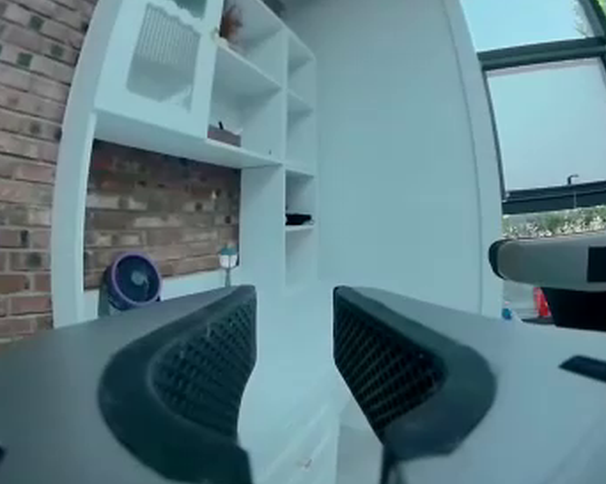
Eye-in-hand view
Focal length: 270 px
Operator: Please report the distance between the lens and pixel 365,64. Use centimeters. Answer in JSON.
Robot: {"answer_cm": 118.8}
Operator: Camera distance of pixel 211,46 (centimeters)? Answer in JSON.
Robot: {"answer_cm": 59.0}
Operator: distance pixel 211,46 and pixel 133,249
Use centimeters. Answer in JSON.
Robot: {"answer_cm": 68.5}
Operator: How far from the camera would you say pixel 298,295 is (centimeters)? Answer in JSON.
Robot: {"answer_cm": 112.1}
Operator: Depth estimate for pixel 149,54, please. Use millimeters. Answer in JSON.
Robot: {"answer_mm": 459}
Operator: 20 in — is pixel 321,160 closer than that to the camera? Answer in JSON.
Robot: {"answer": false}
